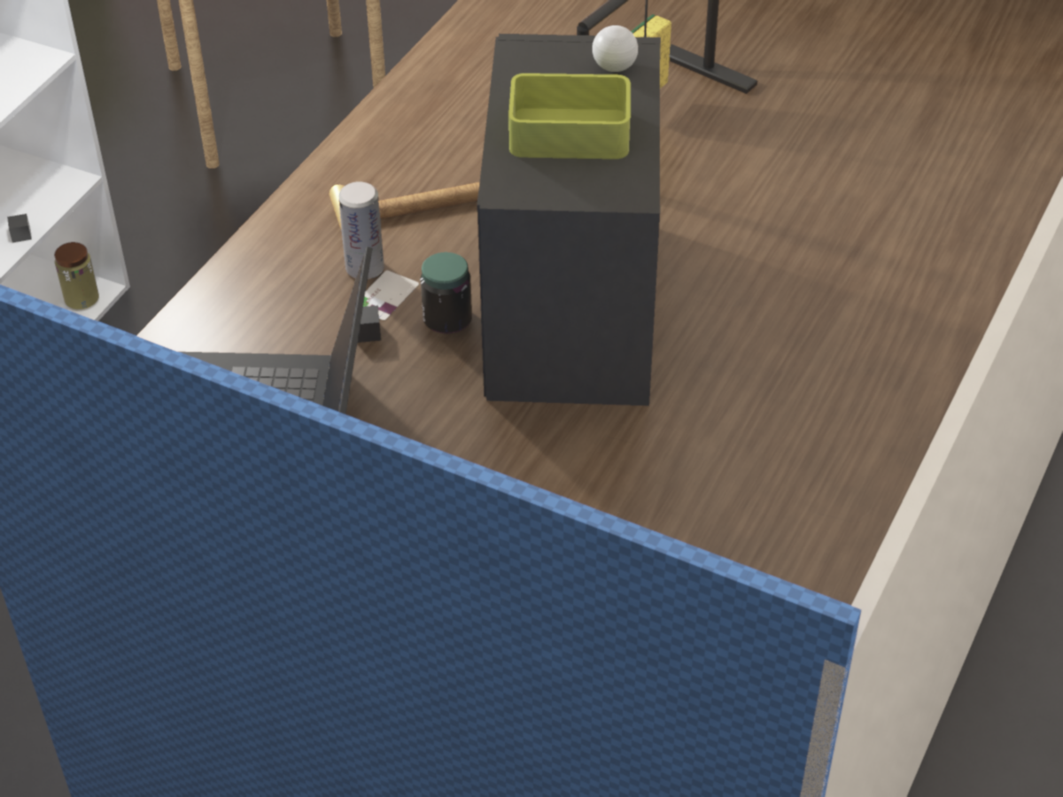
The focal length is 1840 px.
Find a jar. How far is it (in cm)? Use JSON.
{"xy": [446, 292], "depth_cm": 237.8}
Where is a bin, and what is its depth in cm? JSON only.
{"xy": [570, 116], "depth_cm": 224.0}
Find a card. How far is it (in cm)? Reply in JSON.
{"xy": [389, 292], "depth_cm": 249.2}
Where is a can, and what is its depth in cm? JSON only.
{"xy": [360, 227], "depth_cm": 244.0}
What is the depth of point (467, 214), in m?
2.607
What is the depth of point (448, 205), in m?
2.609
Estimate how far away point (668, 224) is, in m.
2.589
